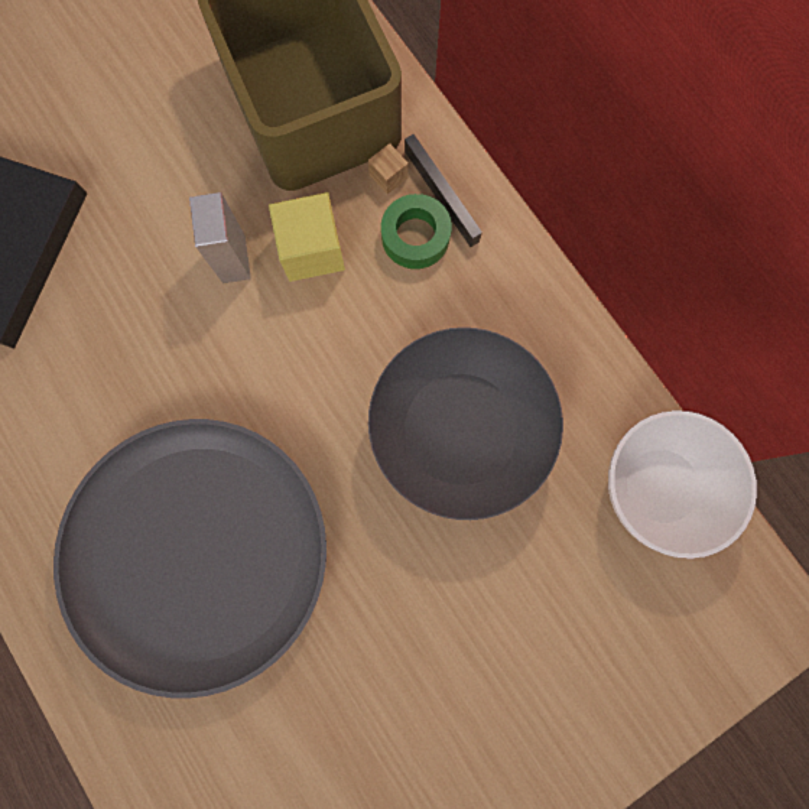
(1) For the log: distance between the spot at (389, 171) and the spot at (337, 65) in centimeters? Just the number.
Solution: 12.1
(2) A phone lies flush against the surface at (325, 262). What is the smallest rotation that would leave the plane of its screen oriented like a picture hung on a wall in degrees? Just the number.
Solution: 0
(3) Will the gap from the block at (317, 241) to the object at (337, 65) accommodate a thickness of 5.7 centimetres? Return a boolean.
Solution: False
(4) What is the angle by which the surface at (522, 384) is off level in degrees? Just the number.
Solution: 42
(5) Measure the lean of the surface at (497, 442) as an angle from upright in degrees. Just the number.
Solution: 90
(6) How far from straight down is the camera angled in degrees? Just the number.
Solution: 10
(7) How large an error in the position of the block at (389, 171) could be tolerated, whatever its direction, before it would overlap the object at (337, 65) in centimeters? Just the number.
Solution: 0.5
